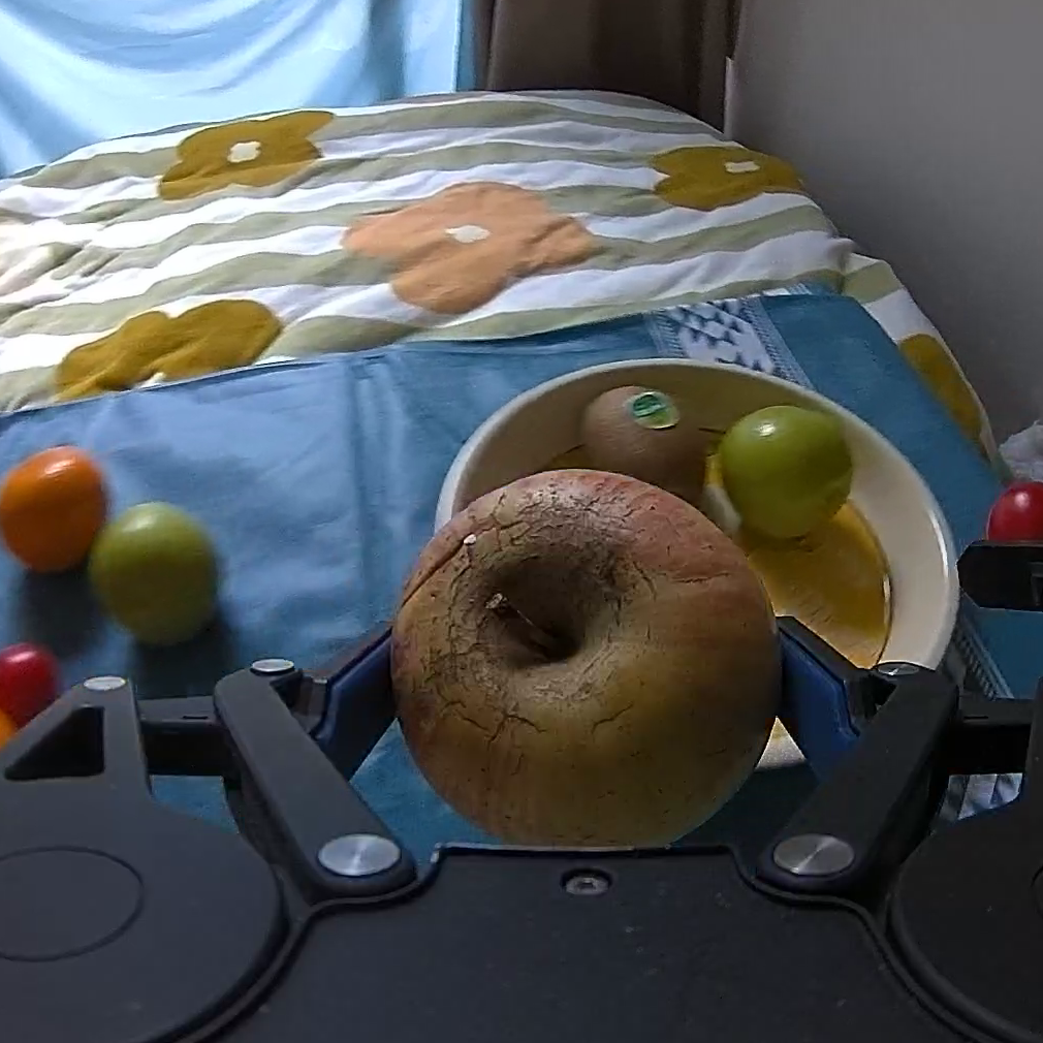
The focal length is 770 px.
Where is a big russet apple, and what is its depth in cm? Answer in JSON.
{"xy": [586, 658], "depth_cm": 11.5}
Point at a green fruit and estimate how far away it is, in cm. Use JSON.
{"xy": [154, 586], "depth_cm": 24.5}
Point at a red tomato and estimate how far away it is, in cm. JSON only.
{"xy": [23, 681], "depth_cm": 22.1}
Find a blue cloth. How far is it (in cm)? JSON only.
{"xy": [312, 456], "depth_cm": 34.5}
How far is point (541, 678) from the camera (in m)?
0.113
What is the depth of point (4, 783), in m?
0.060
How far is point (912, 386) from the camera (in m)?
0.400
